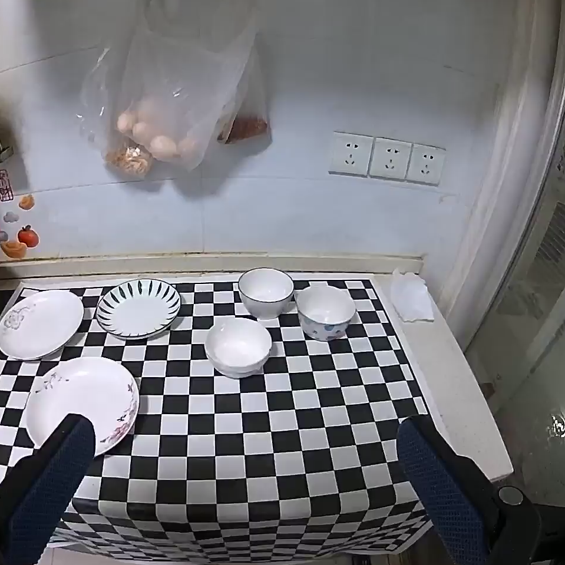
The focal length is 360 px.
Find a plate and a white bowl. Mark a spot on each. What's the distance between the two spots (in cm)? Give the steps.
Plate: at (43, 320), depth ≈ 71.5 cm
White bowl: at (266, 291), depth ≈ 72.8 cm
Gap across the image ≈ 49.0 cm
Depth gap = 72.8 - 71.5 = 1.3 cm
Total distance = √(gap across the image² + depth gap²) = √(49.0² + 1.3²) = 49.0 cm
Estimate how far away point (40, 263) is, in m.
0.809
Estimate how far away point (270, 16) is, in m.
0.474
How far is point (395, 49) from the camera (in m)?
0.503
